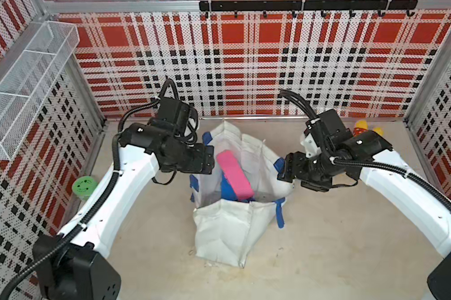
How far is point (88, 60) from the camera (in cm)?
107.1
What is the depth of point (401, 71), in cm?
112.2
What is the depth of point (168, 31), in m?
1.005
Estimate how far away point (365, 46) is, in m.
1.049
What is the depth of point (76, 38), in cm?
92.7
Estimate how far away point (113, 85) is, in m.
1.161
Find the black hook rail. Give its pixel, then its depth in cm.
(319, 8), 90.9 cm
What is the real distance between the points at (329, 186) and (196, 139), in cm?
31.7
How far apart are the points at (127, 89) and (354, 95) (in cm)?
82.8
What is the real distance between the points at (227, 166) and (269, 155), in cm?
17.7
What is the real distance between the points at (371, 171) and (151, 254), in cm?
64.5
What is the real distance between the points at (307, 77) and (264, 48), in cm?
19.7
